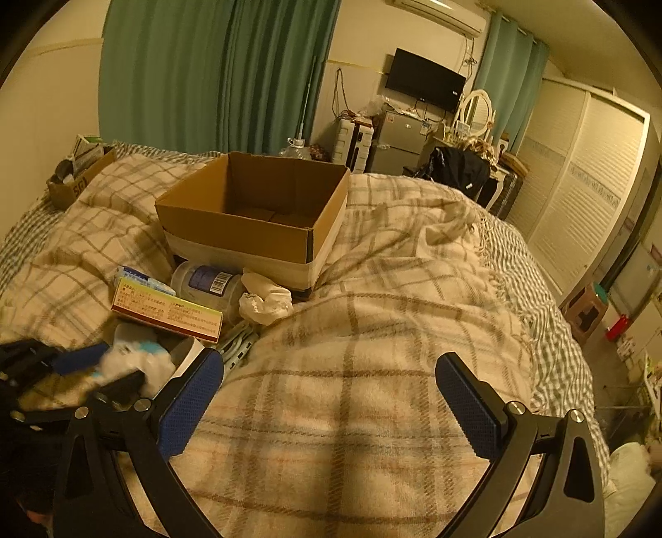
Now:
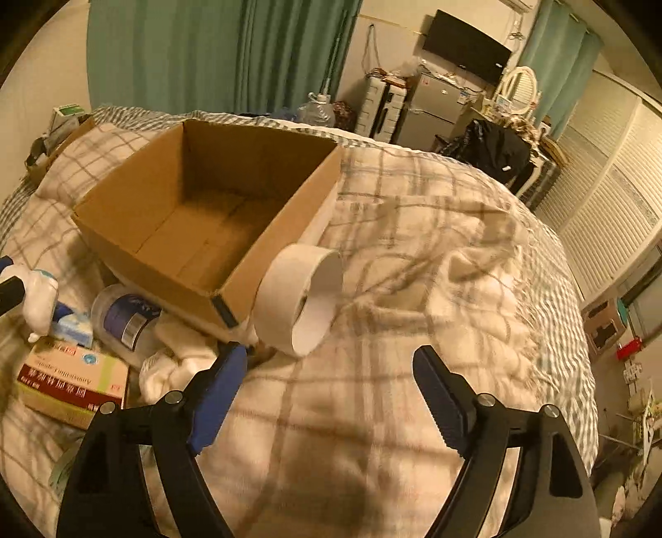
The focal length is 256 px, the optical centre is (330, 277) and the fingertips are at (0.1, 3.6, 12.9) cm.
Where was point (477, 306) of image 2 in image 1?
[449, 258]
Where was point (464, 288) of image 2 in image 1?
[438, 248]
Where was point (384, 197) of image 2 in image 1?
[375, 205]
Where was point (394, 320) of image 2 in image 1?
[397, 262]
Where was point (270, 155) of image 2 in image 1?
[297, 177]
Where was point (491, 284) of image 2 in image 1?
[456, 247]
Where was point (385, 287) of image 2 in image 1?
[387, 250]
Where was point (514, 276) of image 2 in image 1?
[474, 245]
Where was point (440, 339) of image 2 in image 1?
[428, 268]
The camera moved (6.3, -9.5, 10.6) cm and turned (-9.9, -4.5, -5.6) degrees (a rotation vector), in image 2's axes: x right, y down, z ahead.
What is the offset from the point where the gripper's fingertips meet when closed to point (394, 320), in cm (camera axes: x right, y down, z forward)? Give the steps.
Same point in image 1: (397, 262)
Lens distortion: small
Without the rotation = (397, 262) rotated by (9.9, 4.5, 5.6) degrees = (424, 224)
Parallax in y = 224 - 320 = -96 px
Pixels from centre = 224 - 277 = -53 px
Depth = (focal length * move down - pixels from centre * move ahead) / parallax = (256 * (-9.5) - (-53) * 10.6) / (-96) = (-2432 - (-561.8)) / (-96) = -1870.2 / (-96) = 19.5 cm
Right of the camera: about 5.0 cm
Down from the camera: about 3.4 cm
Offset = (right, down, depth) - fingertips = (5.0, 3.4, 19.5) - (0.1, 3.6, 12.9) = (4.9, -0.2, 6.6) cm
If I closed now, would that point be between the fingertips? no
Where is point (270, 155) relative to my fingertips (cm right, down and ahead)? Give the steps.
Same point in image 1: (297, 177)
Lens distortion: too large to triangulate
Estimated depth: about 25.2 cm
Right of the camera: about -6.6 cm
Down from the camera: about -13.4 cm
Offset = (right, down, depth) - fingertips = (-6.6, -13.4, 25.2) - (0.1, 3.6, 12.9) = (-6.7, -17.0, 12.3) cm
If I closed now, would that point be between the fingertips? no
